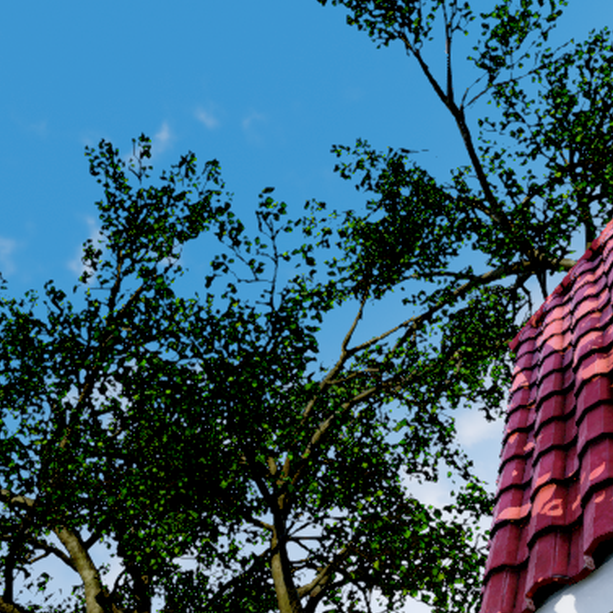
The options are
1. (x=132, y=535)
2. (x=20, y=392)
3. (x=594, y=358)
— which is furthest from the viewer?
(x=132, y=535)

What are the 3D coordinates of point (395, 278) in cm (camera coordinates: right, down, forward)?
(253, -76, 1530)

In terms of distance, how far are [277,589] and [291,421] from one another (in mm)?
6978

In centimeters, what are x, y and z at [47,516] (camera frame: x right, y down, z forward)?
(-615, 499, 1179)

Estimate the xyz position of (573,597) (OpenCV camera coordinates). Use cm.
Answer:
(159, 176, 314)

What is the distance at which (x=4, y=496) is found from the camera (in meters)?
10.3

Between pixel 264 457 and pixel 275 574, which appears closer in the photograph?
pixel 275 574

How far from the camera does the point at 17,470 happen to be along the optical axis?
32.5ft

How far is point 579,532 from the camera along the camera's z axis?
133 inches

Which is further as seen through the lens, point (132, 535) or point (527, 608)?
point (132, 535)

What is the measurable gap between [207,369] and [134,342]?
8.17 meters

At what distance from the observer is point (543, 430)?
4.63 m

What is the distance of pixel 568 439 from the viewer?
425cm

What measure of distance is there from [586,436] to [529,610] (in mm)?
1247

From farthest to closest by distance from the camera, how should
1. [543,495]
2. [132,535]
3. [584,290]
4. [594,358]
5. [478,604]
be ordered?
[132,535]
[478,604]
[584,290]
[594,358]
[543,495]

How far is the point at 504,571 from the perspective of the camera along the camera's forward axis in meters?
3.79

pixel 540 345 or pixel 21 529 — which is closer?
pixel 540 345

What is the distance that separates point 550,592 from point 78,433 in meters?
11.9

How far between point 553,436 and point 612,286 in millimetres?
1781

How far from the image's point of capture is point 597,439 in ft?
12.1

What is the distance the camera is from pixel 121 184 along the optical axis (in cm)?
1526

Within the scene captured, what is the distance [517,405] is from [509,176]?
14.3 m

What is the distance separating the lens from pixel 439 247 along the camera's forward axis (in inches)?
615
